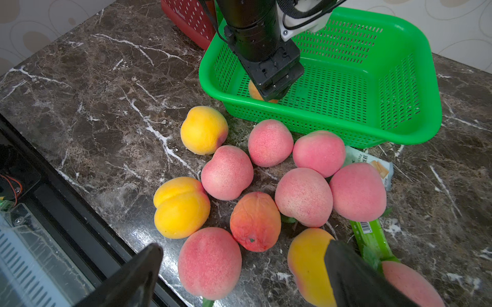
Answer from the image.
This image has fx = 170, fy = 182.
You're trying to reach the round yellow matte-skinned peach at (x=204, y=127). Move left or right?
Answer: left
Specify the displacement of the fingertips to the basket at (x=364, y=93), resolved along the gripper's left-right, up-down and forward-back axes. In centimetres, please.
Answer: right by 26.3 centimetres, up by 2.7 centimetres, forward by 33.8 centimetres
Estimate how far the pink peach at (x=303, y=193) sits to the left or right of the gripper tips. In centimetres, please.
Answer: right by 7.4 centimetres
